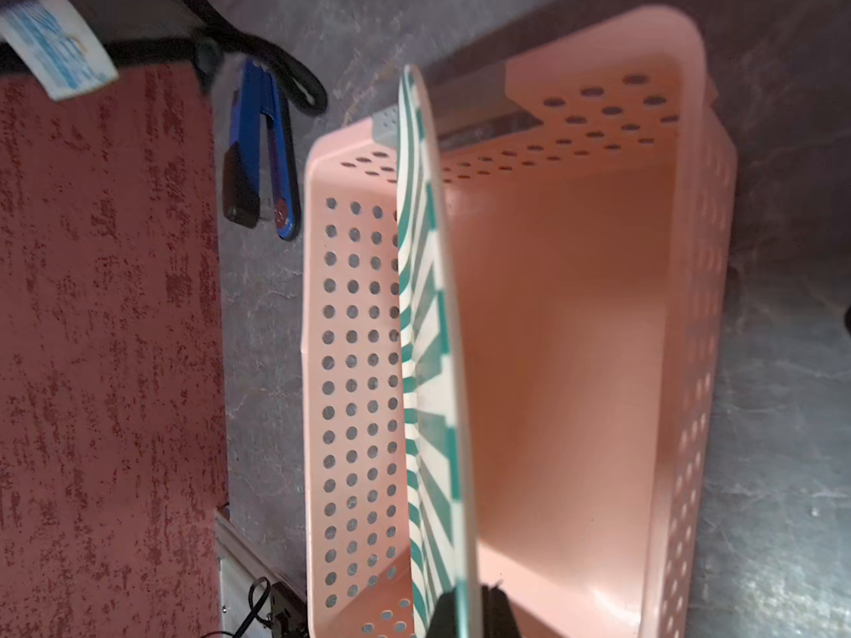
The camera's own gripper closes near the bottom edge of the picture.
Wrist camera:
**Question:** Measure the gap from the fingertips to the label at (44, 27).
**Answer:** The fingertips are 246 mm from the label at (44, 27).

